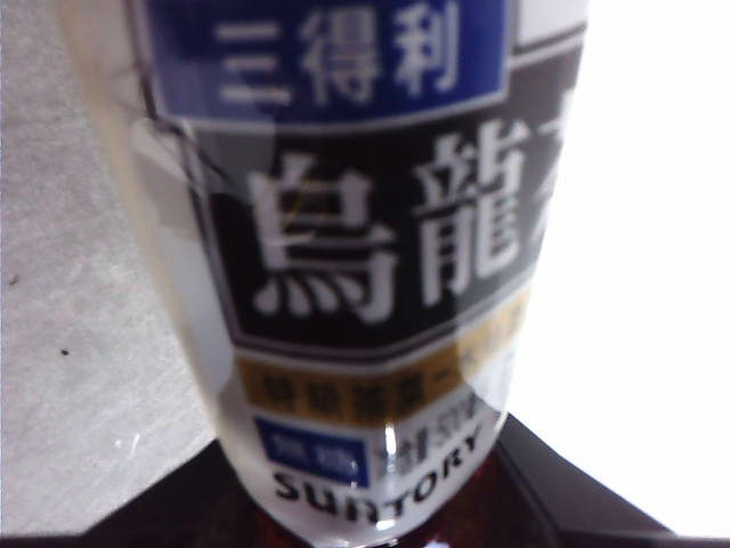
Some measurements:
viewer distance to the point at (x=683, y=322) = 54.9 centimetres.
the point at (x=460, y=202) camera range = 5.0 centimetres.
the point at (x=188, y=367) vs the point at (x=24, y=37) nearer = The point at (x=24, y=37).
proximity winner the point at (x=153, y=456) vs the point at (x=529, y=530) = The point at (x=529, y=530).
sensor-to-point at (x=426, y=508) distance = 7.1 centimetres.
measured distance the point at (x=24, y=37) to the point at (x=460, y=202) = 19.5 centimetres.
